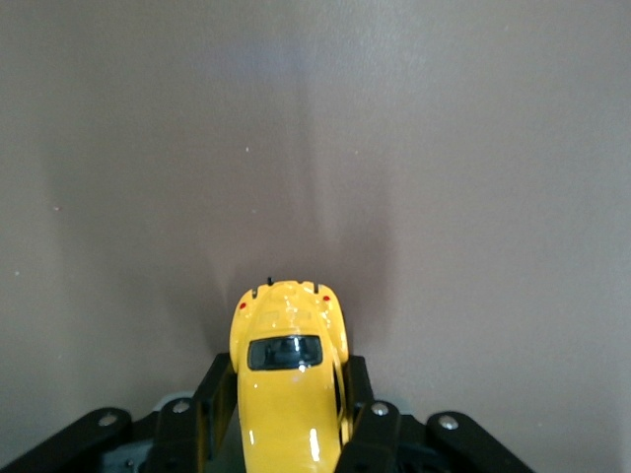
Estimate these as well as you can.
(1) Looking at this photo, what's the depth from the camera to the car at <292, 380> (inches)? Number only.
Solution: 5.2
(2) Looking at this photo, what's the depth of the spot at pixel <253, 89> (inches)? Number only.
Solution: 6.0
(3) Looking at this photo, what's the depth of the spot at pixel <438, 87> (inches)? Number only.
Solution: 6.0
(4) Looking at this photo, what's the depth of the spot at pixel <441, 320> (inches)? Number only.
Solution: 6.4
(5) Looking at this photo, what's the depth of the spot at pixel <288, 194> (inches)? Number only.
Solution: 6.2
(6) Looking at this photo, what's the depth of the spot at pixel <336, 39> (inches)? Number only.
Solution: 6.0
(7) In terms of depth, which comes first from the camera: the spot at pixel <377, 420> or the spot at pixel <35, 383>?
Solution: spot at pixel <377, 420>
